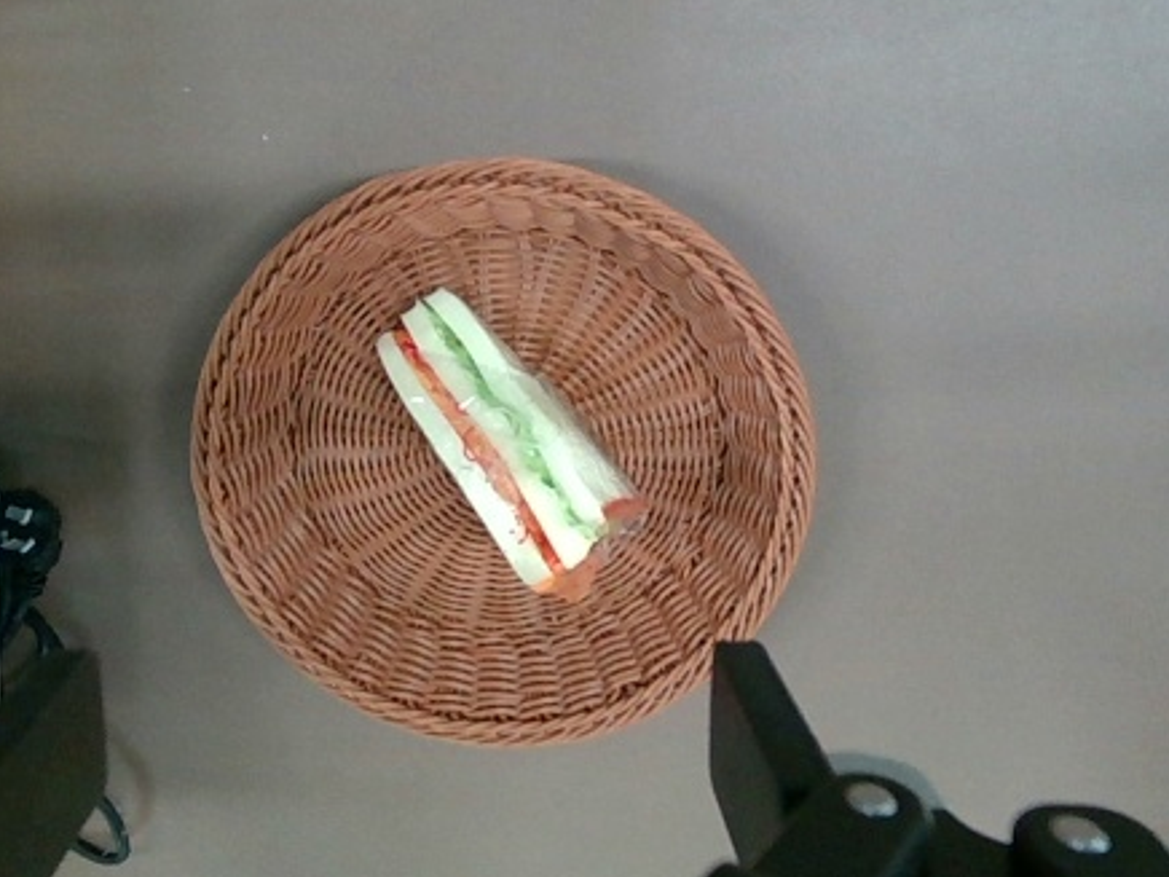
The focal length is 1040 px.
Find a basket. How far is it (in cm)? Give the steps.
Location: (328, 535)
Endpoints: (292, 662), (715, 239)
Size in the image = √((715 - 292)² + (662 - 239)²) = 598 px
Actual size ≈ 29.3 cm
Distance = focal length · actual size / size in the image = 1040 · 29.3 / 598 = 51.0 cm
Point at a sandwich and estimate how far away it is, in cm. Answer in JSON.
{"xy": [502, 438], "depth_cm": 44.4}
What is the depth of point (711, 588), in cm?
52.0
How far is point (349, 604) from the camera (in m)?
0.541
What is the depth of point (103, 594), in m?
0.570
